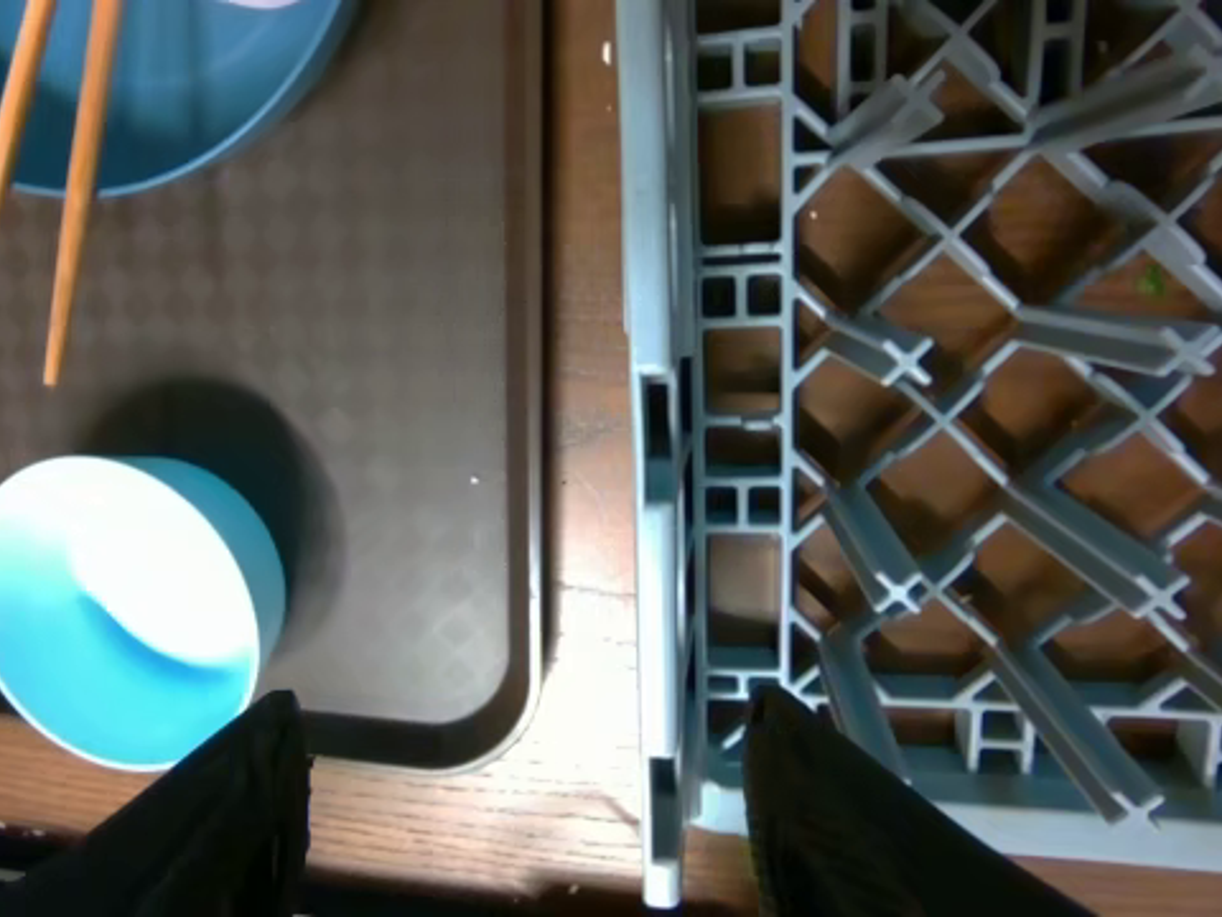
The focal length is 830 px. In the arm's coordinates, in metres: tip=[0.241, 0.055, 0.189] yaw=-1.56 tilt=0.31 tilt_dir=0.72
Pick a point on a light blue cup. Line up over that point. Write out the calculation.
Light blue cup: pixel (120, 576)
Spot straight below the gripper: (626, 445)
Gap right in the picture: about -0.205 m
Gap up in the picture: about -0.065 m
Picture right, in the arm's axes = (cos(yaw), sin(yaw)) = (cos(-1.56), sin(-1.56)) = (0.011, -1.000)
Picture up, in the arm's axes = (-sin(yaw), cos(yaw)) = (1.000, 0.011)
Move = gap right * picture right + gap up * picture up = -0.205 * (0.011, -1.000) + (-0.065) * (1.000, 0.011) = (-0.067, 0.204) m
Goal = tip + move = (0.241, 0.055) + (-0.067, 0.204) = (0.174, 0.259) m
Length of the move = sqrt((-0.067)^2 + 0.204^2) = 0.215 m
Lined up already (within 0.02 m)? 0.215 >= 0.02, so no
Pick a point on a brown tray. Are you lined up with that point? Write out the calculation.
Brown tray: pixel (306, 306)
Spot straight below the gripper: (626, 445)
Gap right in the picture: about -0.117 m
Gap up in the picture: about 0.046 m
Picture right, in the arm's axes = (cos(yaw), sin(yaw)) = (cos(-1.56), sin(-1.56)) = (0.011, -1.000)
Picture up, in the arm's axes = (-sin(yaw), cos(yaw)) = (1.000, 0.011)
Move = gap right * picture right + gap up * picture up = -0.117 * (0.011, -1.000) + 0.046 * (1.000, 0.011) = (0.045, 0.118) m
Goal = tip + move = (0.241, 0.055) + (0.045, 0.118) = (0.286, 0.173) m
Length of the move = sqrt(0.045^2 + 0.118^2) = 0.126 m
Lined up (within 0.02 m)? 0.126 >= 0.02, so no
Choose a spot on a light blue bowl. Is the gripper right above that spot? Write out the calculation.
Light blue bowl: pixel (217, 64)
Spot straight below the gripper: (626, 445)
Gap right in the picture: about -0.145 m
Gap up in the picture: about 0.129 m
Picture right, in the arm's axes = (cos(yaw), sin(yaw)) = (cos(-1.56), sin(-1.56)) = (0.011, -1.000)
Picture up, in the arm's axes = (-sin(yaw), cos(yaw)) = (1.000, 0.011)
Move = gap right * picture right + gap up * picture up = -0.145 * (0.011, -1.000) + 0.129 * (1.000, 0.011) = (0.127, 0.146) m
Goal = tip + move = (0.241, 0.055) + (0.127, 0.146) = (0.368, 0.201) m
Length of the move = sqrt(0.127^2 + 0.146^2) = 0.194 m
Lined up (within 0.02 m)? 0.194 >= 0.02, so no
